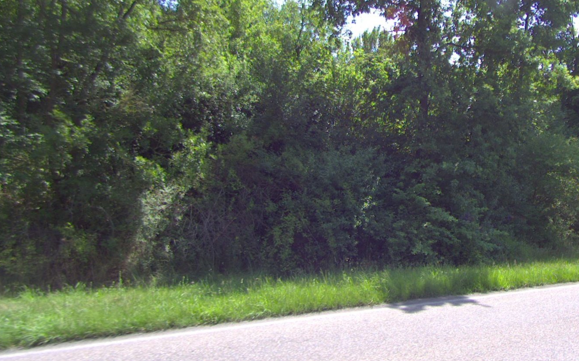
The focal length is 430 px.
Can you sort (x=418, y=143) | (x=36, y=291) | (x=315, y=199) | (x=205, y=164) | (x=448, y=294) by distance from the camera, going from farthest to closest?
(x=418, y=143) > (x=205, y=164) > (x=315, y=199) > (x=36, y=291) > (x=448, y=294)

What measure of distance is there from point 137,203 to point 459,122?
9427 millimetres

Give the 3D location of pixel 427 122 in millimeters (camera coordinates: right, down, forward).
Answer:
(4317, -1758, 13086)

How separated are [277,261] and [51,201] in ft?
17.8

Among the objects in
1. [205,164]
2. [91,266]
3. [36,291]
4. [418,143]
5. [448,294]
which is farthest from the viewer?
[418,143]

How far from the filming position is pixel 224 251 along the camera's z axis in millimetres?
10233

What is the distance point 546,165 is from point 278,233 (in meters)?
11.5

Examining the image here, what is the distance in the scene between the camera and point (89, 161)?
10674 millimetres

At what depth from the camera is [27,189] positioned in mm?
10385

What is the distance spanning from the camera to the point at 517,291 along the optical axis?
7217 mm

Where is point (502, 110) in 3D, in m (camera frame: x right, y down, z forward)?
(6.71, -2.13, 12.92)

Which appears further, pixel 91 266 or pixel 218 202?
pixel 218 202

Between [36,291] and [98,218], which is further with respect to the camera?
[98,218]

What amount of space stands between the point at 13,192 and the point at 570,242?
1815 cm

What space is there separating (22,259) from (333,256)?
6.41 m

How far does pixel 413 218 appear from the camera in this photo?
1171 centimetres

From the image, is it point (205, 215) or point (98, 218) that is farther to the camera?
point (205, 215)

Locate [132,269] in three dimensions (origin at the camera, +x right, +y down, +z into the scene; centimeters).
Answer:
(-324, 179, 924)

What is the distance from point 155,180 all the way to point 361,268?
17.1 feet

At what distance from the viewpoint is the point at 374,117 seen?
15.2m

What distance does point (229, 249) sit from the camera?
10.2 m

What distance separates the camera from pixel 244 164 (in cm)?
1164

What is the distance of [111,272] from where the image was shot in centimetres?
920
